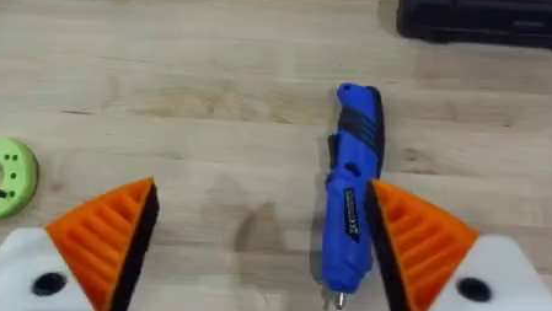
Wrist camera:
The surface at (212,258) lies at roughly 45 cm from the camera.
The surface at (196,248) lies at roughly 46 cm from the camera.
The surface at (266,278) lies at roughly 45 cm from the camera.
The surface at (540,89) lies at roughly 49 cm from the camera.
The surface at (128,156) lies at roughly 48 cm from the camera.
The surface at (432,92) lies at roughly 49 cm from the camera.
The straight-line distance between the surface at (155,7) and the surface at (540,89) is 43 cm.
